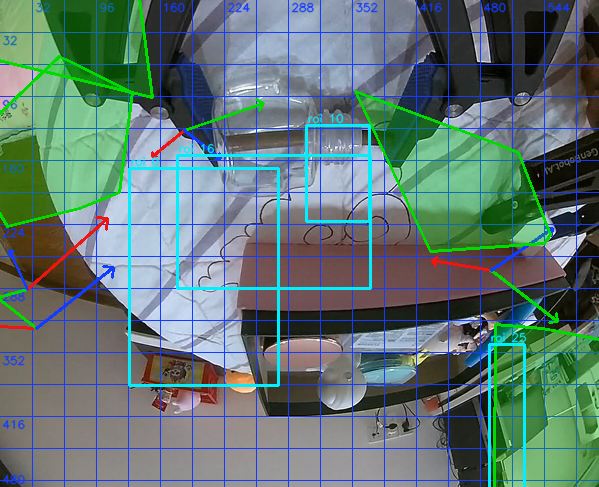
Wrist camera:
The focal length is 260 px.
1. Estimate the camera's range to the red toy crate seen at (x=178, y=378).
Approximately 36.2 inches
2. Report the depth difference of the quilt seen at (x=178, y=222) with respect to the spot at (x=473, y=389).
Approximately -25.2 inches
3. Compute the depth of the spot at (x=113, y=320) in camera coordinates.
Approximately 49.2 inches
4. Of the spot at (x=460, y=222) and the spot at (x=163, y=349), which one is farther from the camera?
The spot at (x=163, y=349)
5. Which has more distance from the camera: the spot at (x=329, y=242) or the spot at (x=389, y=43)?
The spot at (x=329, y=242)
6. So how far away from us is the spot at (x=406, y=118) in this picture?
Approximately 3.1 inches
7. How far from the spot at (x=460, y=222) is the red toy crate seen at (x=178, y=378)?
Approximately 45.9 inches
